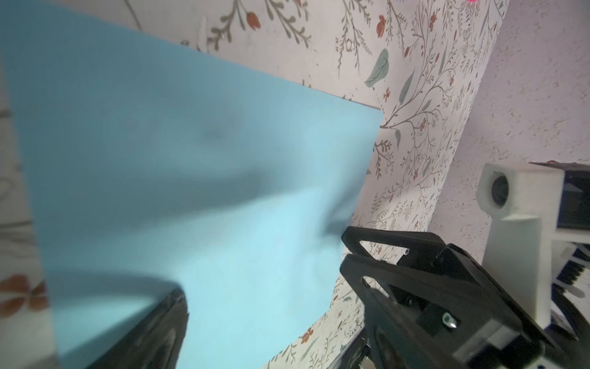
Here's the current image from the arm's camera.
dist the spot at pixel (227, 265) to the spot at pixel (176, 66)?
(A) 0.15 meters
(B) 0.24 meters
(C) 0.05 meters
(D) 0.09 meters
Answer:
D
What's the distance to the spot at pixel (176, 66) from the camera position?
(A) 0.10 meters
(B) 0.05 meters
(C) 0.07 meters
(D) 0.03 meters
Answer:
C
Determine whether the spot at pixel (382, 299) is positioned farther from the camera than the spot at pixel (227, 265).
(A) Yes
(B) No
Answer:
B
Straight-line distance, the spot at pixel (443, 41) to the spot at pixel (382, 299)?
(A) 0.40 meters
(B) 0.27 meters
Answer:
B
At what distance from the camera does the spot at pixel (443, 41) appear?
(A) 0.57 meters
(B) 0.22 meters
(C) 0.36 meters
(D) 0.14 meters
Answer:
B
